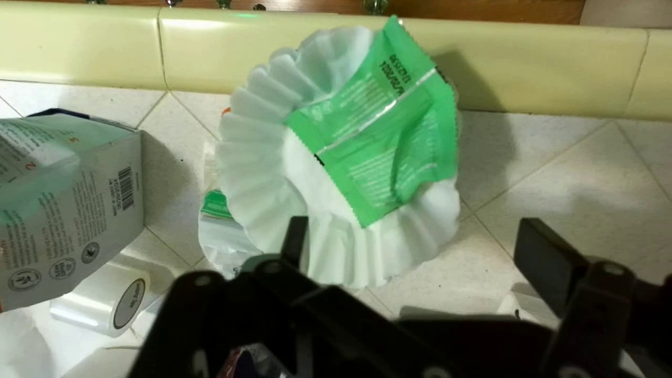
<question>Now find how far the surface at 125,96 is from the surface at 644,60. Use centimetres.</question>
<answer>34.9</answer>
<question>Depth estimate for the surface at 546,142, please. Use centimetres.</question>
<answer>26.4</answer>
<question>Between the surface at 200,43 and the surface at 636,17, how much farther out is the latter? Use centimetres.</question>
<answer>52.4</answer>
